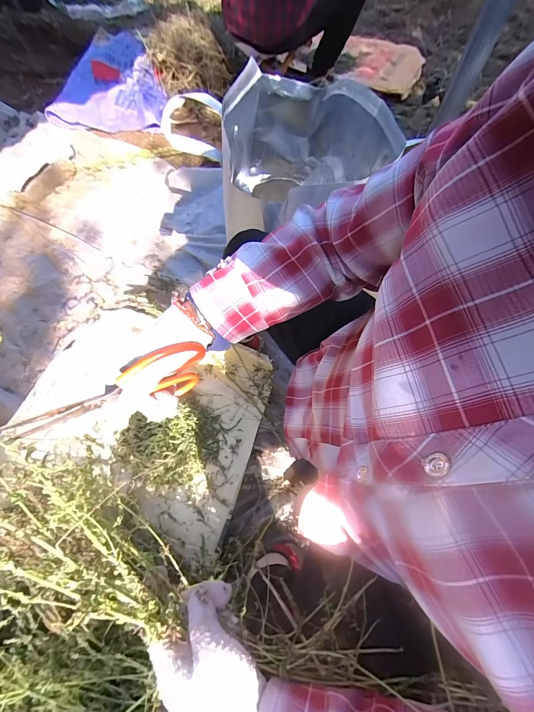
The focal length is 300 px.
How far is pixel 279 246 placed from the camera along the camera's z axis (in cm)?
31.6

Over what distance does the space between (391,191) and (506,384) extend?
17.1 centimetres

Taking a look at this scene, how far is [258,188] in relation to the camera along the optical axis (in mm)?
886

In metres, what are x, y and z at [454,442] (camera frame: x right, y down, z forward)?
(0.106, 0.049, 0.167)

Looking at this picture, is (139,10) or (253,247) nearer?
(253,247)

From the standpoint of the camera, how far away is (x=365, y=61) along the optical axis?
170.2 cm

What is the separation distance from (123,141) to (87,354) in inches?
36.94

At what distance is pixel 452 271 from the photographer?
164 mm

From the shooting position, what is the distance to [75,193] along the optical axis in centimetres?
113.2

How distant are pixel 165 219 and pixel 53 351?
605 mm

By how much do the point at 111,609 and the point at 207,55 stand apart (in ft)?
5.78

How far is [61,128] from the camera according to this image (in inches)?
48.94

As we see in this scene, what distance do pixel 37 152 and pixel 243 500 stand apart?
4.996 ft

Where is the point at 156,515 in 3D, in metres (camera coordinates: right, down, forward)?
(-0.241, 0.347, 0.645)

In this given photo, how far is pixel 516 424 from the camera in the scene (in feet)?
0.48

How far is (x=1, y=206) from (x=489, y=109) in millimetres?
1510

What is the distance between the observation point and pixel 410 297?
0.18 metres

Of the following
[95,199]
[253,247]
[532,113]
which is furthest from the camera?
[95,199]

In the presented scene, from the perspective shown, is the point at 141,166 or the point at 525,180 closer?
the point at 525,180

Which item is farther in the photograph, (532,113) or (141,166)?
(141,166)

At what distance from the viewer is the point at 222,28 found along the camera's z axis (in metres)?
1.23

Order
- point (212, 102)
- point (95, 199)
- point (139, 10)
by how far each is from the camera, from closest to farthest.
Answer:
point (212, 102)
point (95, 199)
point (139, 10)

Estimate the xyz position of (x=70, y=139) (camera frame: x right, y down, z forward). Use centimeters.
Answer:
(-81.6, -89.8, 122.9)
